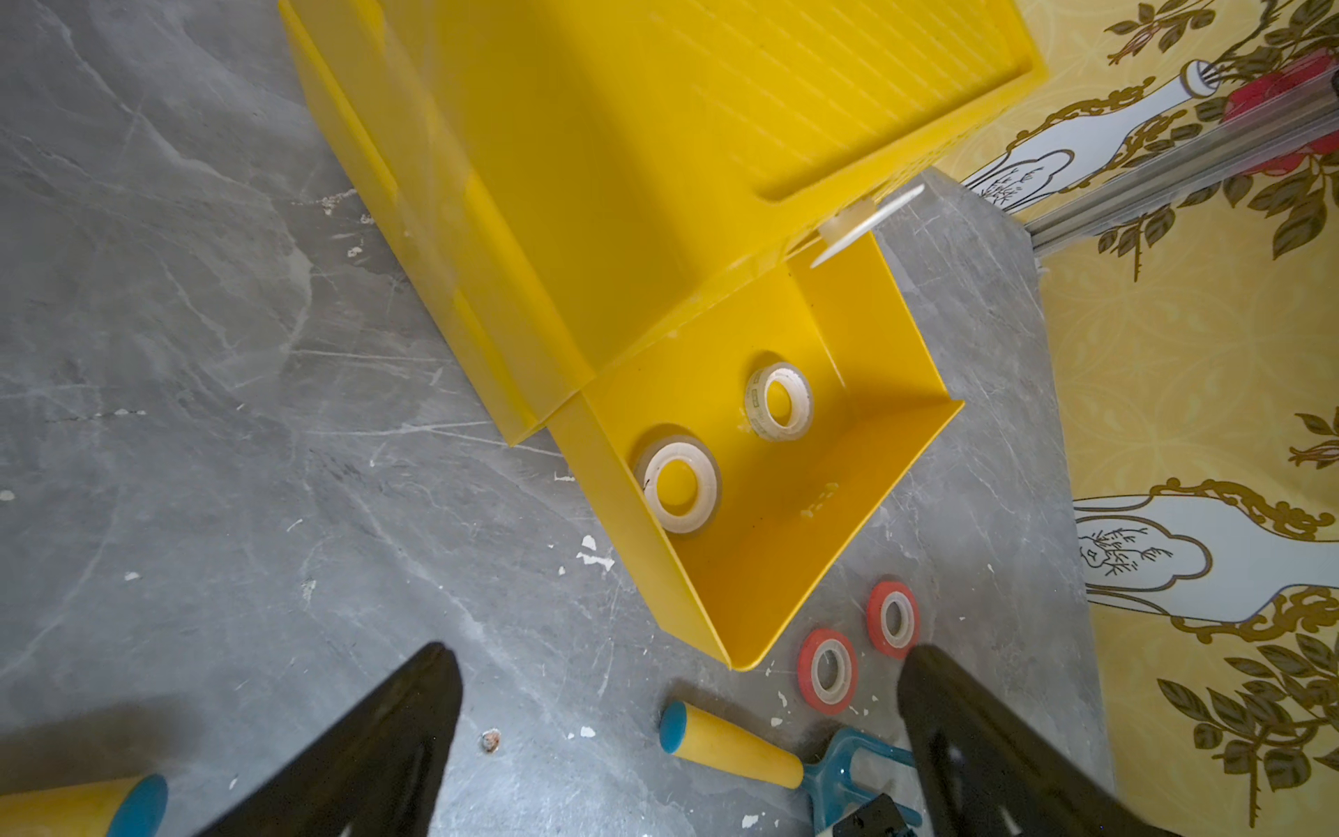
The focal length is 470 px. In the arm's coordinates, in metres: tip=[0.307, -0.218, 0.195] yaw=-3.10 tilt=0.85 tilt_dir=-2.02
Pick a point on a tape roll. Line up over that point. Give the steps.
Tape roll: at (778, 373)
Going straight down, the gripper lands at: (509, 586)
Gap right in the image ~ 0.125 m
Gap up in the image ~ 0.109 m
Image right, in the arm's axes = (cos(yaw), sin(yaw)) = (cos(-3.10), sin(-3.10)) = (-0.999, -0.042)
Image up, in the arm's axes = (-sin(yaw), cos(yaw)) = (0.042, -0.999)
Move = gap right * image right + gap up * image up = 0.125 * (-0.999, -0.042) + 0.109 * (0.042, -0.999) = (-0.120, -0.114) m
Target = tip + move = (0.307, -0.218) + (-0.120, -0.114) = (0.187, -0.332) m
Distance to move = sqrt((-0.120)**2 + (-0.114)**2) = 0.166 m
Lined up before the move (within 0.02 m)? 0.166 >= 0.02, so no
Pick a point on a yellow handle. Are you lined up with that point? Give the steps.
Yellow handle: at (704, 739)
Going straight down, the gripper lands at: (509, 586)
Gap right in the image ~ 0.110 m
Gap up in the image ~ -0.082 m
Image right, in the arm's axes = (cos(yaw), sin(yaw)) = (cos(-3.10), sin(-3.10)) = (-0.999, -0.042)
Image up, in the arm's axes = (-sin(yaw), cos(yaw)) = (0.042, -0.999)
Move = gap right * image right + gap up * image up = 0.110 * (-0.999, -0.042) + (-0.082) * (0.042, -0.999) = (-0.113, 0.077) m
Target = tip + move = (0.307, -0.218) + (-0.113, 0.077) = (0.194, -0.141) m
Distance to move = sqrt((-0.113)**2 + 0.077**2) = 0.137 m
Lined up (within 0.02 m)? 0.137 >= 0.02, so no
